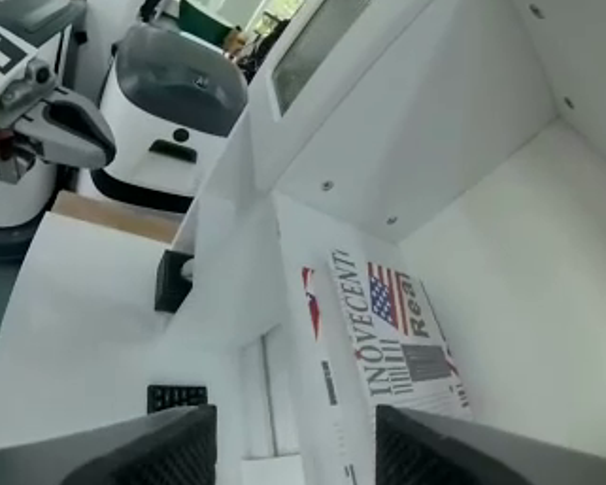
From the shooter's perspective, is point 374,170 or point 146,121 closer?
point 374,170

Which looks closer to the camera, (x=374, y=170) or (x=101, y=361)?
(x=374, y=170)

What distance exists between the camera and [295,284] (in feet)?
0.849

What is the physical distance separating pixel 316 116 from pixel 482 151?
0.709 ft

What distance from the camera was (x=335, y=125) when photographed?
0.901ft

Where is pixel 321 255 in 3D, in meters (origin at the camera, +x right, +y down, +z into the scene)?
(0.021, 0.014, 0.309)

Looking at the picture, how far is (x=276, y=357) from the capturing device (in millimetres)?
644

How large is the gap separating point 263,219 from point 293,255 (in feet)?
0.325

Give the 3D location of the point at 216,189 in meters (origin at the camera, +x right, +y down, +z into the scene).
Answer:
(-0.198, -0.124, 0.639)

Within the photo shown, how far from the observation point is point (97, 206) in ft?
2.503

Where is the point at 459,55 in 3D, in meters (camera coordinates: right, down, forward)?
(0.144, -0.176, 0.226)

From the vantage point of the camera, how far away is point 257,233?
0.377 m

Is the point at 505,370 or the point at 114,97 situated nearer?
the point at 505,370

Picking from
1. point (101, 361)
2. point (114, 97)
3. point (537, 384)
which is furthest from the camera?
point (114, 97)

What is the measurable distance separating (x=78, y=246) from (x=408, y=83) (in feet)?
2.554

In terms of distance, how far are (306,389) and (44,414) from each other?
1.897 feet

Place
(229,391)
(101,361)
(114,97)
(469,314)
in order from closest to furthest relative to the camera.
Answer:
(469,314)
(101,361)
(229,391)
(114,97)

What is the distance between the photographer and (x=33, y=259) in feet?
1.723

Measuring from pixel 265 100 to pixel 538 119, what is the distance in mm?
361

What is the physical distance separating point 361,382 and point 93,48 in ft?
4.766

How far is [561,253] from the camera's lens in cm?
25.3

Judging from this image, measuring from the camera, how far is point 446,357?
0.933ft

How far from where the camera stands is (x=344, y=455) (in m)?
0.174
